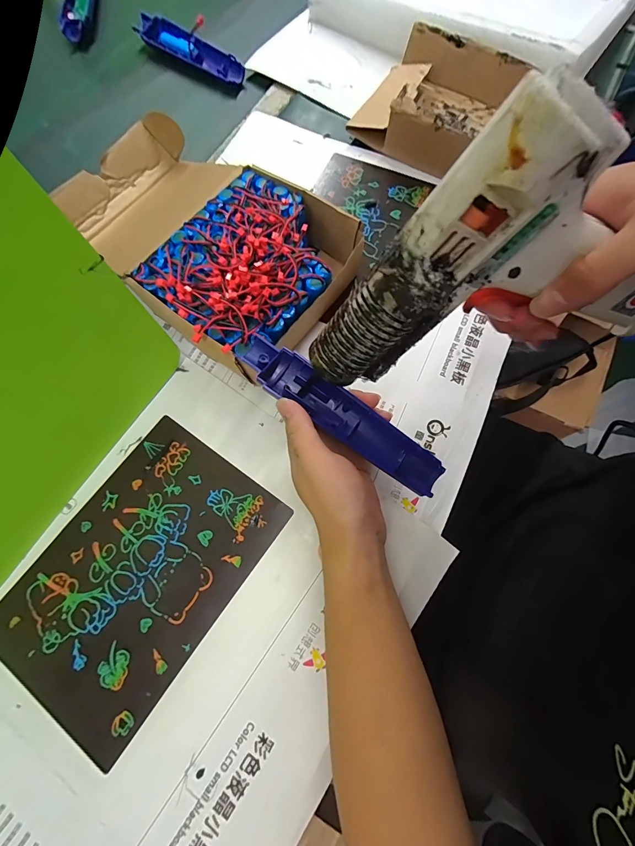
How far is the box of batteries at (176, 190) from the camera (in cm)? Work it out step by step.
Edges: (109, 148), (319, 319)
Physical span ≈ 25.7 cm
Span in the image = √((319 - 109)² + (319 - 148)²) = 271 px
Focal length ≈ 370 px
Distance from the camera = focal length × physical span / span in the image = 370 × 25.7 / 271 = 35.1 cm
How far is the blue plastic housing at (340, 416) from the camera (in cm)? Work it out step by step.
Edges: (241, 345), (435, 483)
Physical span ≈ 17.8 cm
Span in the image = √((435 - 241)² + (483 - 345)²) = 238 px
Distance from the camera = focal length × physical span / span in the image = 370 × 17.8 / 238 = 27.7 cm
